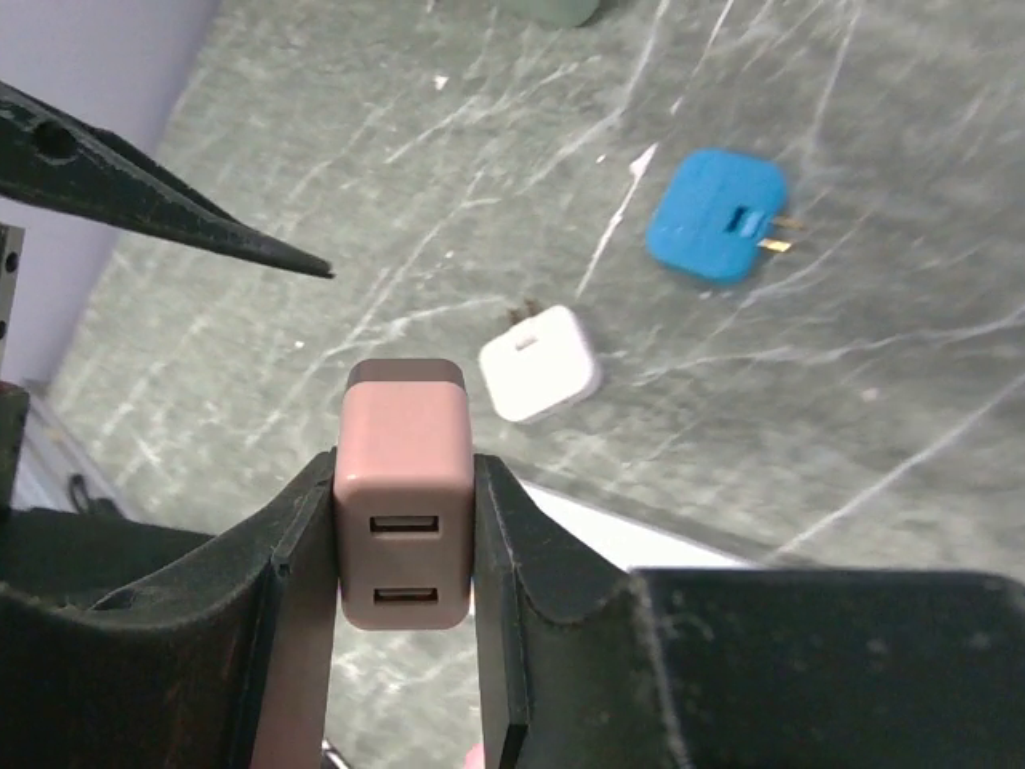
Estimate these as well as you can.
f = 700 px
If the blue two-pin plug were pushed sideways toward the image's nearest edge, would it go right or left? right
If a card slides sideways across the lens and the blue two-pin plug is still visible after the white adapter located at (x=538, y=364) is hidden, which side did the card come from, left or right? left
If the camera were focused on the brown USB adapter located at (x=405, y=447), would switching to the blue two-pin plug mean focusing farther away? yes
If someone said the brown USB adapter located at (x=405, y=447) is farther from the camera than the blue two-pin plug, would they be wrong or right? wrong
